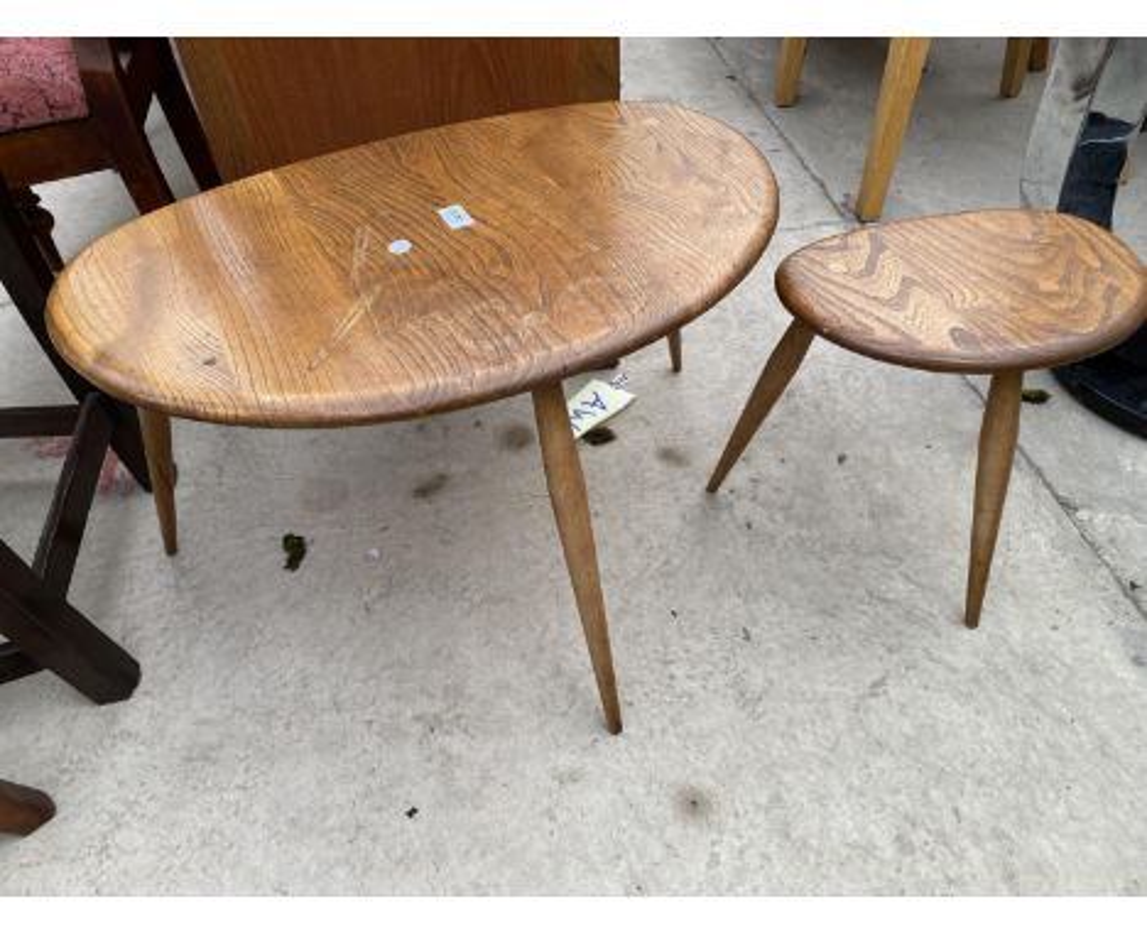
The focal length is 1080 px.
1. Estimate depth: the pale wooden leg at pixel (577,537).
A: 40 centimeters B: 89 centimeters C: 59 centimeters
B
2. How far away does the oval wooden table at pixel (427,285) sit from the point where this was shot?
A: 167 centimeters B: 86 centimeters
B
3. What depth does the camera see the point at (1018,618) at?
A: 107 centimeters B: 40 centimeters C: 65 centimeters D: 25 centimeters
A
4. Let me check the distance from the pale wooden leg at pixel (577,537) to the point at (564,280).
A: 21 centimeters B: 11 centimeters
A
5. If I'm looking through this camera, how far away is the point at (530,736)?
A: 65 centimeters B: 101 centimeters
B
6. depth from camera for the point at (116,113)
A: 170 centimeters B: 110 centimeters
B
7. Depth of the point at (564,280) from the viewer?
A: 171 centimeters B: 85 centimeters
B
